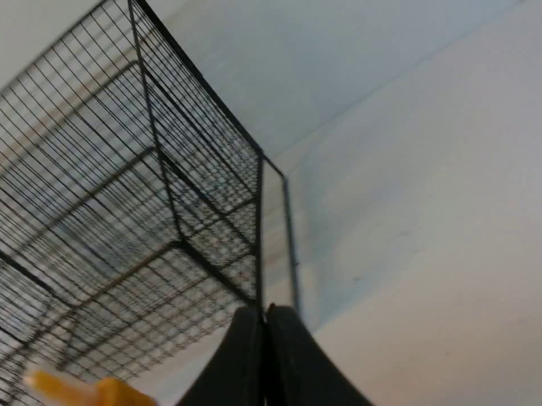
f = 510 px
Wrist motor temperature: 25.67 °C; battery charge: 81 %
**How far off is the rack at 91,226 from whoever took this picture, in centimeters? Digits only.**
67.2

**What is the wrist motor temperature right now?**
The wrist motor temperature is 25.67 °C.

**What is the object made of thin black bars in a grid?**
It is a black wire rack, shaped like an open basket.

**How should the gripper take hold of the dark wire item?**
Close gently on one of its thicker frame bars, taking care not to bend or snag the thin wires.

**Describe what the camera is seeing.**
A tilted, slightly blurry view shows a black wire rack on a pale surface, with a dark gripper at the bottom edge and part of an orange object in the lower left corner.

